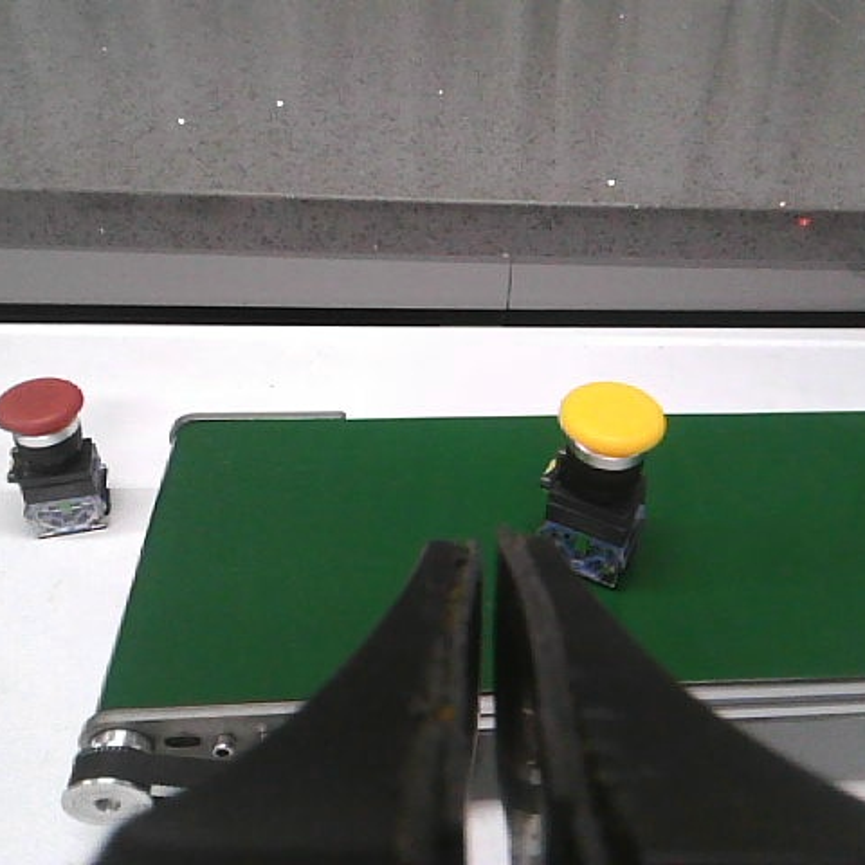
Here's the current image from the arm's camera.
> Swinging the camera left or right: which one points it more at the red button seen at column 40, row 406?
Left.
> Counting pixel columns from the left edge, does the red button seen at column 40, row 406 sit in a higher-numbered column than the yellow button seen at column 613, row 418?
No.
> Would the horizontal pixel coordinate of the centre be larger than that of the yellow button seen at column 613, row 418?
No.
